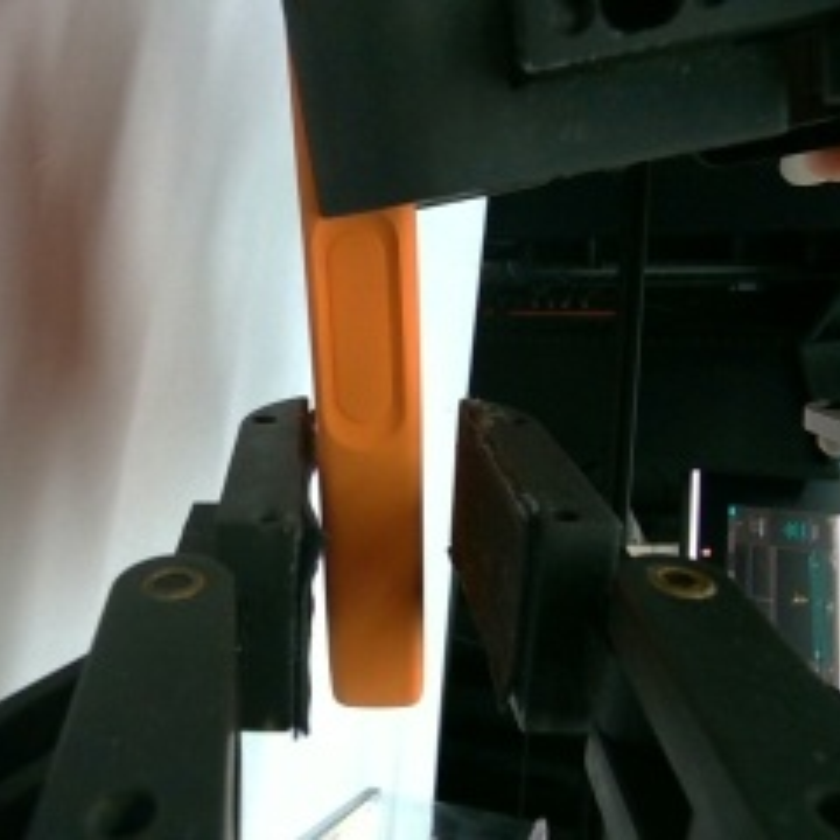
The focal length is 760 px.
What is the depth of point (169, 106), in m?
0.169
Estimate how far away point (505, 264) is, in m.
2.048
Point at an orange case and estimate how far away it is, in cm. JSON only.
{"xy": [362, 246], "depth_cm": 8.2}
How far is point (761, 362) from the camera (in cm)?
172.6
